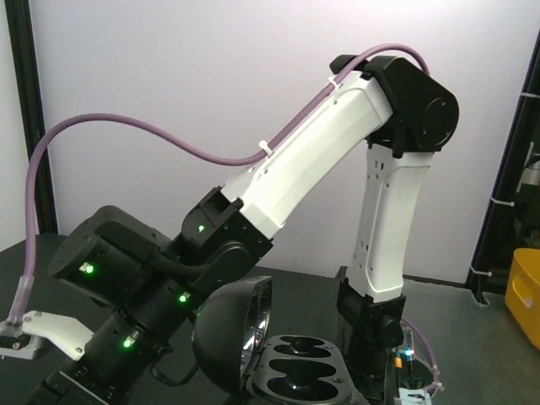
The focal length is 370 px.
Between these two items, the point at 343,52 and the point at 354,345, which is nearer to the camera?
the point at 354,345

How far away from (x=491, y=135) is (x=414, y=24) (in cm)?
25.9

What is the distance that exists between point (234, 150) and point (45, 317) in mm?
528

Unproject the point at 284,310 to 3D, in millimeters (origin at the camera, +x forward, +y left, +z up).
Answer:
(670, -28, -198)

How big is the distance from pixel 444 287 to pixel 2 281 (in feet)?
2.87

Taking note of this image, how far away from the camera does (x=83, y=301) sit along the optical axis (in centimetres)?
66.0

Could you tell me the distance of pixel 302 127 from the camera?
0.34m

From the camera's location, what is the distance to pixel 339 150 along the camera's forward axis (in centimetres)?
35.4

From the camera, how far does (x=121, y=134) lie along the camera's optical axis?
0.84 m

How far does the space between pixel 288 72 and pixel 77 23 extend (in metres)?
0.45

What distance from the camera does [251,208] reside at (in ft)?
1.07

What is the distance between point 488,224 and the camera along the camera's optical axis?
2.375 feet

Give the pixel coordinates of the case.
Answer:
[299, 371]

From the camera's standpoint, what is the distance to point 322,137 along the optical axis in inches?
13.49

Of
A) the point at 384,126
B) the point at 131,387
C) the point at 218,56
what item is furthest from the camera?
the point at 218,56

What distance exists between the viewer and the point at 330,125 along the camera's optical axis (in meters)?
0.34

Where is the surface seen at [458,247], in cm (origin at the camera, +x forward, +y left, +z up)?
(77.3, -41.3, -9.9)

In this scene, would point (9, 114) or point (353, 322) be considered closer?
point (353, 322)
